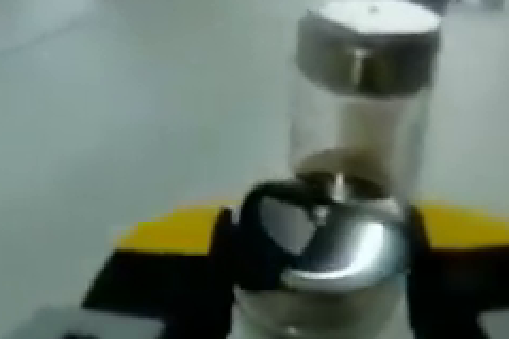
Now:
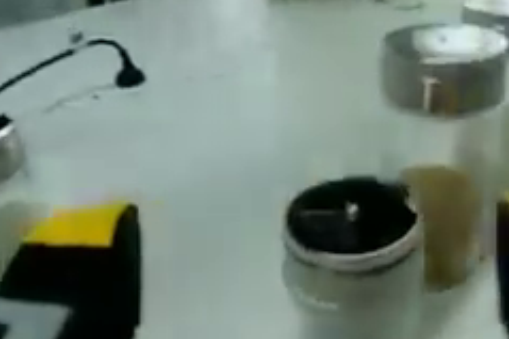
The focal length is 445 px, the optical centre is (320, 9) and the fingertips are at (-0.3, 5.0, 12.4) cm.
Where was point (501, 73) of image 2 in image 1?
[436, 47]
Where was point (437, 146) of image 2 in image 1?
[365, 123]
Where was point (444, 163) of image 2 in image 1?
[372, 141]
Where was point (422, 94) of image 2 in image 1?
[350, 68]
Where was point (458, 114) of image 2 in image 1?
[393, 88]
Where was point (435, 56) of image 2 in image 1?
[368, 27]
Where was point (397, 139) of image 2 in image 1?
[313, 117]
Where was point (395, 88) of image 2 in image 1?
[316, 61]
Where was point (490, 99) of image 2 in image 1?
[427, 73]
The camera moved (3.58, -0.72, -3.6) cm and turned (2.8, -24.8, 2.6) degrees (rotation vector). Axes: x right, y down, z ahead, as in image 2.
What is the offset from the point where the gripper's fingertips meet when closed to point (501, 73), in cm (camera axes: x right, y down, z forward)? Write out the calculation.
Same point in image 1: (436, 47)
Lens distortion: noticeable, but triangulation still works here
Corrected for the turn = (436, 47) rotated by (-2.8, 24.8, -2.6) degrees = (690, 70)
Shift in x = 690 - 501 = 189 px
Pixels from centre = 690 - 320 = 370 px
Depth = (focal length * move right - pixels from centre * move ahead) / shift = (445 * 3.58 - 370 * (-3.6)) / 189 = (1593.1 - (-1332)) / 189 = 2925.1 / 189 = 15.5 cm
Right of the camera ≈ 6.7 cm
Down from the camera ≈ 2.4 cm
From the fingertips = (right, down, depth) - fingertips = (6.7, 2.4, 15.5) - (-0.3, 5.0, 12.4) = (7.0, -2.6, 3.1) cm
Is that point where the fingertips would close? no
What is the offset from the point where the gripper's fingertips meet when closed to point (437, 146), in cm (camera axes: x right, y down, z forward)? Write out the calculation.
Same point in image 1: (365, 123)
Lens distortion: noticeable, but triangulation still works here
Corrected for the turn = (365, 123) rotated by (-2.8, 24.8, -2.6) degrees = (593, 160)
Shift in x = 593 - 437 = 156 px
Pixels from centre = 593 - 320 = 273 px
Depth = (focal length * move right - pixels from centre * move ahead) / shift = (445 * 3.58 - 273 * (-3.6)) / 156 = (1593.1 - (-982.8)) / 156 = 2575.9 / 156 = 16.5 cm
Right of the camera ≈ 4.6 cm
Down from the camera ≈ 5.4 cm
From the fingertips = (right, down, depth) - fingertips = (4.6, 5.4, 16.5) - (-0.3, 5.0, 12.4) = (4.9, 0.4, 4.1) cm
Is that point where the fingertips would close? no
